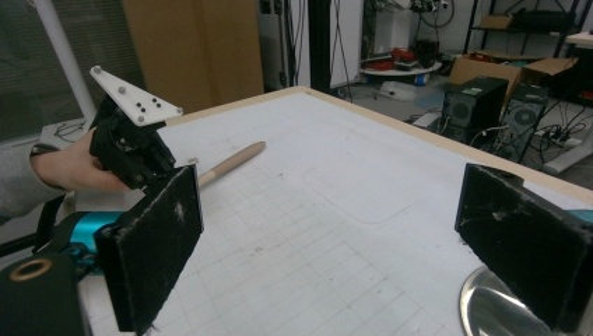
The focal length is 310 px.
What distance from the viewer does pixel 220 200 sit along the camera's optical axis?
403 mm

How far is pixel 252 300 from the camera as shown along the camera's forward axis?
0.271 m

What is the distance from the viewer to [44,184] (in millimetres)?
355

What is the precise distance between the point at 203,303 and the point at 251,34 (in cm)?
201.2

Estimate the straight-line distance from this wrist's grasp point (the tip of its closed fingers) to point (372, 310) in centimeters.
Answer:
19.2

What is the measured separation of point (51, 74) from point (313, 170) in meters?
2.486

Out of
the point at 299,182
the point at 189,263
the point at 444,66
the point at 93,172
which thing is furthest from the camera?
the point at 444,66

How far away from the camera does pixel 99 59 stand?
6.980 feet

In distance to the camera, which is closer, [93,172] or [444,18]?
[93,172]

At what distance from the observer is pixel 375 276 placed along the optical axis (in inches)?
11.23

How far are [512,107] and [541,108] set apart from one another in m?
0.120

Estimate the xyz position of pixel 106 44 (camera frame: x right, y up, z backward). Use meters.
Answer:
(-1.323, 0.864, -2.111)

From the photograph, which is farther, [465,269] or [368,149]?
[368,149]

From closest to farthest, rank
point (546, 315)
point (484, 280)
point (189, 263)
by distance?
point (546, 315) → point (484, 280) → point (189, 263)

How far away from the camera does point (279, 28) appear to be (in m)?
2.401

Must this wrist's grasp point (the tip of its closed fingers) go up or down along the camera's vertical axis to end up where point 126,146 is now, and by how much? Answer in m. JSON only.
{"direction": "up", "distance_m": 0.030}

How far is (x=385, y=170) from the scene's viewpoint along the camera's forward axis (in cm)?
44.4

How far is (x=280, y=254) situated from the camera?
1.037ft

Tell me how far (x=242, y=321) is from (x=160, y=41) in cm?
189.1

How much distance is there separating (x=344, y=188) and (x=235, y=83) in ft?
6.031

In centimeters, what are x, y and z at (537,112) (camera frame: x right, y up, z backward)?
(120.3, 27.3, -150.1)

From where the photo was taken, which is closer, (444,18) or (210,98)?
(210,98)

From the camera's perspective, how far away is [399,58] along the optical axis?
318.7 cm

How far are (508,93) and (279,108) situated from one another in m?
2.017

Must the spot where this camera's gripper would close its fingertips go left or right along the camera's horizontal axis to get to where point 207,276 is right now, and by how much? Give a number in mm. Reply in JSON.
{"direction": "left", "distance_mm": 96}

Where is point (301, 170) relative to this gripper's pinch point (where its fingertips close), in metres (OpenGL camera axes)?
(-0.001, 0.003, -0.346)

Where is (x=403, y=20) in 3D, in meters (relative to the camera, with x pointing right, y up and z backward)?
(1.141, 1.565, -3.216)
